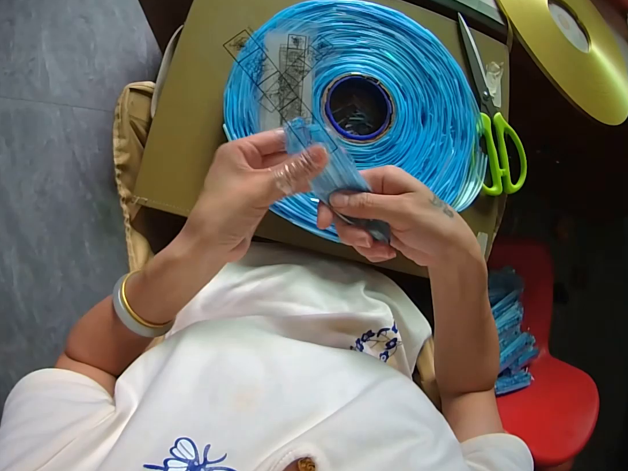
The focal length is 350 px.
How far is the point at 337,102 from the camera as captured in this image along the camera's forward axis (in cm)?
39.8

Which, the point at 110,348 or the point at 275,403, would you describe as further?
the point at 110,348

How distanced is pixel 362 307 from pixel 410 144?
181 mm

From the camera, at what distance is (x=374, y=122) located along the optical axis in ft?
1.305

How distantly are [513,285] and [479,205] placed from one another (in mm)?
309

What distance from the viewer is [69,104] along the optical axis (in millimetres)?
898

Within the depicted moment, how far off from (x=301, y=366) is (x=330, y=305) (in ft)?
0.436

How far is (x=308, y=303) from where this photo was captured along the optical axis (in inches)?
14.13

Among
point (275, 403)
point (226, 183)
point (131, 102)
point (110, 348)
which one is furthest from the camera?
point (131, 102)

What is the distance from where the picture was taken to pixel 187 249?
229 mm

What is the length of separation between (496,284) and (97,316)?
65.3cm

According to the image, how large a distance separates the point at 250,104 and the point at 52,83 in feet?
3.515

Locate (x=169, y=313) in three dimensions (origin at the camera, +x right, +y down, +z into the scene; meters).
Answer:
(-0.114, 0.064, 0.263)

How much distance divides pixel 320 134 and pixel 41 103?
1.197 m

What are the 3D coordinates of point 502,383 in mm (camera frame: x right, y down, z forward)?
(370, 279, 562)

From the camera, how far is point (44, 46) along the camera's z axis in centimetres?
90.9

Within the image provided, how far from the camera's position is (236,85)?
345 millimetres

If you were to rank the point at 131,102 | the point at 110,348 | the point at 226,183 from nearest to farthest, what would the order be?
the point at 226,183 → the point at 110,348 → the point at 131,102

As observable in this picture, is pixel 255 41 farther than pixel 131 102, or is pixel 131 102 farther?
pixel 131 102

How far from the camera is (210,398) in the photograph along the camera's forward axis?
196 millimetres

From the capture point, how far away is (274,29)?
0.344 metres

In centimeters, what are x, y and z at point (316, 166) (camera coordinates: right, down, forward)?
(0.2, -4.4, 22.4)

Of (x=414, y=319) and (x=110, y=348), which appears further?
(x=414, y=319)
